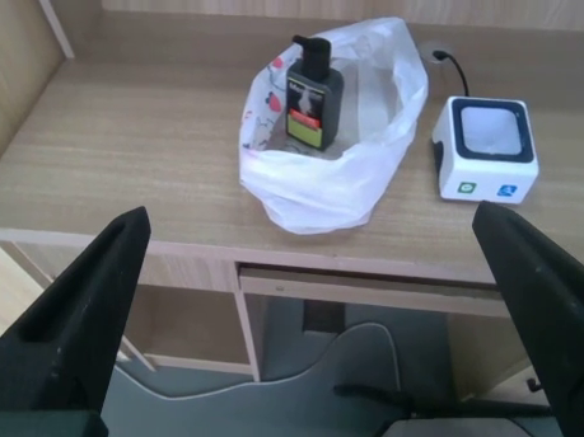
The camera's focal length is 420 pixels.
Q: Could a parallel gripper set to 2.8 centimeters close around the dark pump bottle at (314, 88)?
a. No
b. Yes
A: a.
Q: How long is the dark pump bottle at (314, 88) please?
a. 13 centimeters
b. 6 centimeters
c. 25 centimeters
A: a.
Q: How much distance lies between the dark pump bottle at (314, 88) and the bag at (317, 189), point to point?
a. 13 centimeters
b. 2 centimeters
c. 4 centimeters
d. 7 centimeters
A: a.
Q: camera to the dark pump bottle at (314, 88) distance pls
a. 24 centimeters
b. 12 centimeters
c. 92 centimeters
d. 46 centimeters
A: d.
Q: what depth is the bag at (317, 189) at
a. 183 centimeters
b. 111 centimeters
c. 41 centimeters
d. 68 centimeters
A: c.
